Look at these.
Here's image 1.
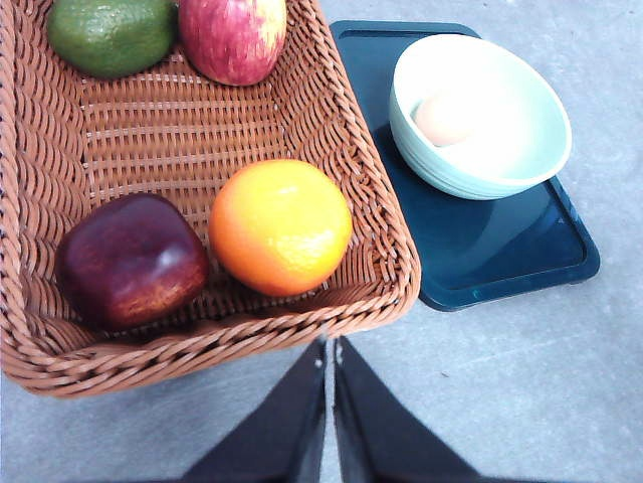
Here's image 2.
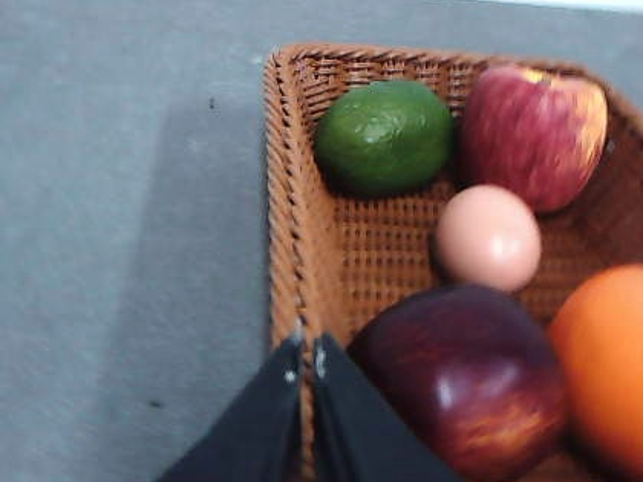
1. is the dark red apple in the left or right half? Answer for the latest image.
right
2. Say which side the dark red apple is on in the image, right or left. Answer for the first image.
left
